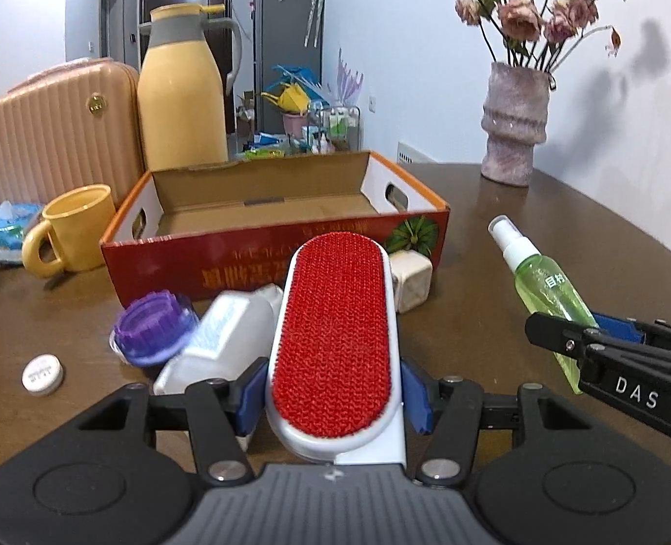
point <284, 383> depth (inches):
5.0
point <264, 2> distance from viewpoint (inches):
90.7
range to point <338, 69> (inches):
90.3
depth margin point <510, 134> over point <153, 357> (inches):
14.4
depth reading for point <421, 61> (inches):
50.6
